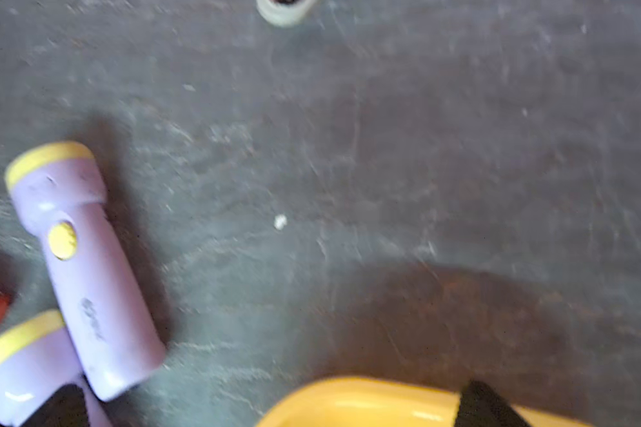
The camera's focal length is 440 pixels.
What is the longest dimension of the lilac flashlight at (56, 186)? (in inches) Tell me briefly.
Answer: close to 4.7 in
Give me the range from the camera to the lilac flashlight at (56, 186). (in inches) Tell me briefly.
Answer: Close to 8.7 in.
